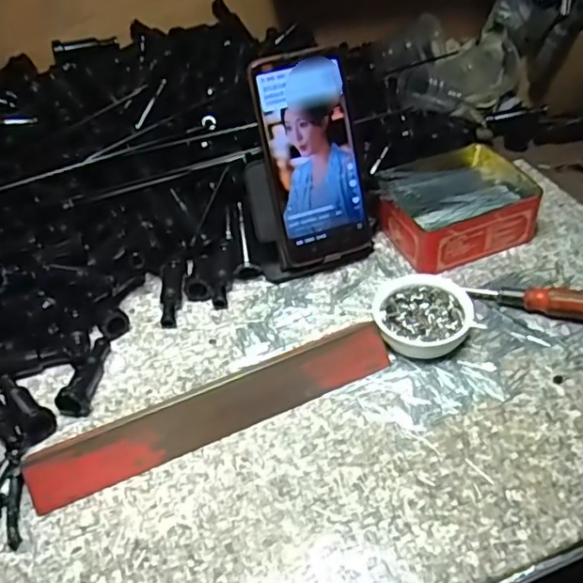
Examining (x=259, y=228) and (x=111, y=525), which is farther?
(x=259, y=228)

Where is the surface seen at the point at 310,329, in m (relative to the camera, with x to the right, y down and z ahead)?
(0.016, 0.031, 0.495)

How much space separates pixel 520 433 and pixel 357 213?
0.222 metres

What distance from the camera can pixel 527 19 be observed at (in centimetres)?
68.7

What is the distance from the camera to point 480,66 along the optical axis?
0.777 metres

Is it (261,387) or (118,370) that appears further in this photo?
(118,370)

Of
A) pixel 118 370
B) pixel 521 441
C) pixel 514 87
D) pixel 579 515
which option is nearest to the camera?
pixel 579 515

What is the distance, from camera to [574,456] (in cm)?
39.2

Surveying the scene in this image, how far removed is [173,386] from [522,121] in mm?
522

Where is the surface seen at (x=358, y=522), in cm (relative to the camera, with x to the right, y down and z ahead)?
(4.1, 14.1, 37.2)

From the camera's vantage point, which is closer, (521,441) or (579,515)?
(579,515)

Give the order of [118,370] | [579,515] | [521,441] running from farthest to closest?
[118,370]
[521,441]
[579,515]

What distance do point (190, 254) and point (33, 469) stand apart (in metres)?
0.228

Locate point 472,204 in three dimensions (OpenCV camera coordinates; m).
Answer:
(0.165, -0.079, 0.555)

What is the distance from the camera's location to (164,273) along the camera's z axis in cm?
54.2

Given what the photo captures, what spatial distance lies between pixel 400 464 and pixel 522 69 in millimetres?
536

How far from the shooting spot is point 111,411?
452 millimetres

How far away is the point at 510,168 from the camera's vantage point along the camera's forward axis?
0.569 meters

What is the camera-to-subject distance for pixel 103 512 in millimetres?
393

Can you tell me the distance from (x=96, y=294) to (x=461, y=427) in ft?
0.981

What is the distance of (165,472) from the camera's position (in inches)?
16.14

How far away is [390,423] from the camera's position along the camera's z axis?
0.423 metres

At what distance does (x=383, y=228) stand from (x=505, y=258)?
112 mm
